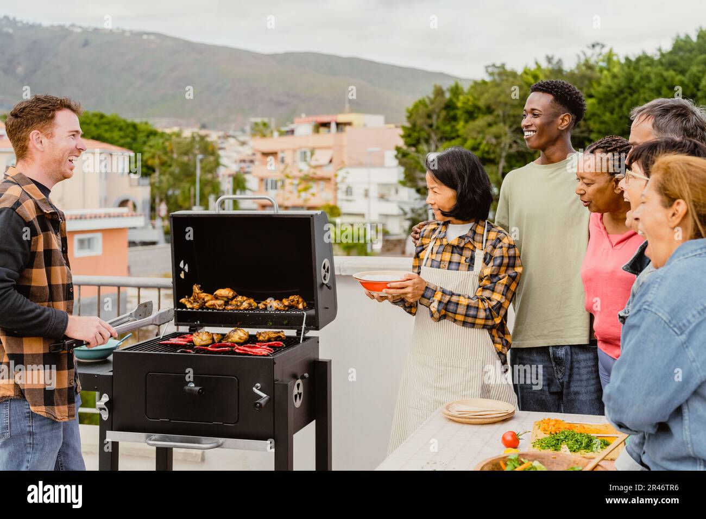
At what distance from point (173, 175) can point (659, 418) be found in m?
61.3

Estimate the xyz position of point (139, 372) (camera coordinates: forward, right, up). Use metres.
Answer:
(2.47, -0.82, -0.43)

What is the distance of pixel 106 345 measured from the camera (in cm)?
294

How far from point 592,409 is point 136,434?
1.77 meters

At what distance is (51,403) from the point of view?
86.8 inches

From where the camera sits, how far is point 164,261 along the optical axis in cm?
5338

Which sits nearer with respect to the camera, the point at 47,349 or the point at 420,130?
the point at 47,349

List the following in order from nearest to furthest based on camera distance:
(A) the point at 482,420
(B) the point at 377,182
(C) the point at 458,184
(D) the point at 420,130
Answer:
(A) the point at 482,420, (C) the point at 458,184, (D) the point at 420,130, (B) the point at 377,182

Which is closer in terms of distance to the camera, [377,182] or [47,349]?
[47,349]

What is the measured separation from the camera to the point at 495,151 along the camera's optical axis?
38219 millimetres

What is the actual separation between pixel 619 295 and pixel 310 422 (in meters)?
1.33

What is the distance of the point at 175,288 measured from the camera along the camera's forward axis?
288 cm

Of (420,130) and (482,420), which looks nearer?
(482,420)

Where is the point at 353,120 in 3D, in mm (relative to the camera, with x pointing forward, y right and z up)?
(66875, 28, 14411)

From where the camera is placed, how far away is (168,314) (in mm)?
2836

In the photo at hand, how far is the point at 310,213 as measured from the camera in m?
2.64

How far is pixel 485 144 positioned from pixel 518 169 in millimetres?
36683

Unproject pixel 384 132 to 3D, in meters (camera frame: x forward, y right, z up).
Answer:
(62.22, 3.02, 12.31)

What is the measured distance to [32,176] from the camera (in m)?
2.27

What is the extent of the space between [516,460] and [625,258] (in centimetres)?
94

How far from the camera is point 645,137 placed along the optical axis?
2.24 m

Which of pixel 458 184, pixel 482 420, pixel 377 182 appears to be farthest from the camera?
pixel 377 182

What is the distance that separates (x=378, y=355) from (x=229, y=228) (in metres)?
1.22
